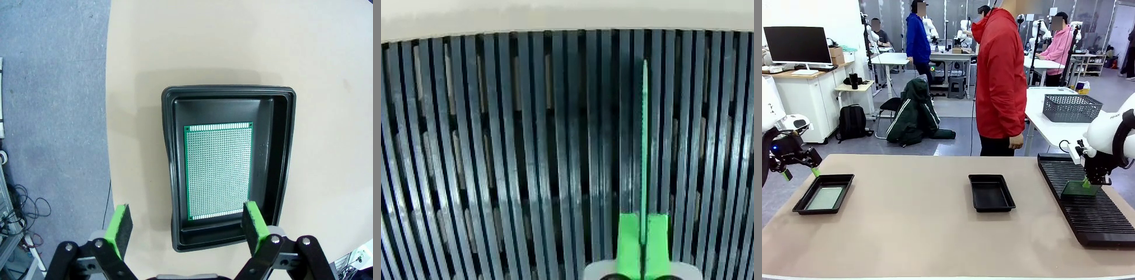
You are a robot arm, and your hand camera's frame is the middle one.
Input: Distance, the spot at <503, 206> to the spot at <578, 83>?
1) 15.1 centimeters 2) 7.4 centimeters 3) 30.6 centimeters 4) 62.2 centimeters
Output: 2) 7.4 centimeters
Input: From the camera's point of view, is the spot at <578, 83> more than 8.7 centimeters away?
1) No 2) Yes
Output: 2) Yes
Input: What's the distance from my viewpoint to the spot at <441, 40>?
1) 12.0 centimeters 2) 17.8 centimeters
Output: 2) 17.8 centimeters
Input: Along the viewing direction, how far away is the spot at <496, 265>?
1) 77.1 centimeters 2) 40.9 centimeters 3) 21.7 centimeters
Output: 3) 21.7 centimeters
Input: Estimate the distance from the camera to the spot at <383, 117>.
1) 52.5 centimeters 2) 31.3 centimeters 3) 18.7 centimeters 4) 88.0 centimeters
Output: 3) 18.7 centimeters
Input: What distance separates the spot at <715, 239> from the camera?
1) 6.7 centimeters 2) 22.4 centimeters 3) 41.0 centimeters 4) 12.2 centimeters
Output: 2) 22.4 centimeters
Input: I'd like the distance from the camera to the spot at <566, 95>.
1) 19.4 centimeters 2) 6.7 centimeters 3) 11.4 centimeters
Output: 1) 19.4 centimeters
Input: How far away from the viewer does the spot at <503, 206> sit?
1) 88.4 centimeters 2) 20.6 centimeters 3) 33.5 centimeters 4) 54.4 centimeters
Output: 2) 20.6 centimeters
